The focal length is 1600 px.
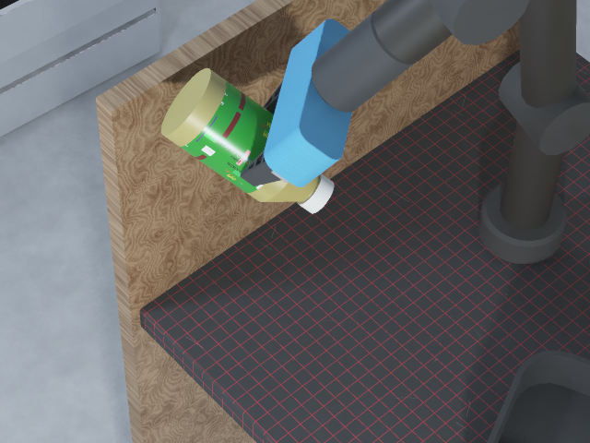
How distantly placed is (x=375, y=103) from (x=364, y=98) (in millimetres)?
389

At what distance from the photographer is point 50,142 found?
8.840 ft

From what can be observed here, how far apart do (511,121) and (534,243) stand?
0.601ft

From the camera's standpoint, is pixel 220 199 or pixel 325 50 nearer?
pixel 325 50

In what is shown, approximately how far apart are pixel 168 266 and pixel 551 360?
1.162ft

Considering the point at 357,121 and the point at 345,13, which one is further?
the point at 357,121

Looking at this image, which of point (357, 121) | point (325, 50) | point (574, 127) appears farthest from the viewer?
point (357, 121)

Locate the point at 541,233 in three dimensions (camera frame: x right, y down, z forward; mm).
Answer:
(230, 12, 1494)

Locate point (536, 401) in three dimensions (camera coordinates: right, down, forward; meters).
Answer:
(0.213, 0.159, 1.418)

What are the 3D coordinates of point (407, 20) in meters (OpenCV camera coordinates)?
(0.077, -0.137, 1.096)

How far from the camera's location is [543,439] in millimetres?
1394

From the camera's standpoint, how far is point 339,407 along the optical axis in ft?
4.636

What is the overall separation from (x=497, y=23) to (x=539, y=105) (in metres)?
0.289

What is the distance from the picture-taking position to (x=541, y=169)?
1427 mm

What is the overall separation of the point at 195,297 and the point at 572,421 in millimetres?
360

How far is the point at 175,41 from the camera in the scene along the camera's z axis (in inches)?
112.10

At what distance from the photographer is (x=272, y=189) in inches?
48.10

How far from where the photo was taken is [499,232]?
1495mm

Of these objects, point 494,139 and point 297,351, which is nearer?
point 297,351

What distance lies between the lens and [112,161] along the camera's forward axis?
1.303m

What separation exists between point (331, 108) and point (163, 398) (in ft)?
1.799

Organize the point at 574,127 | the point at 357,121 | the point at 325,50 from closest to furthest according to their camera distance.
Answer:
the point at 325,50 → the point at 574,127 → the point at 357,121

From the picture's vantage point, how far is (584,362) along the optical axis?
1391 millimetres
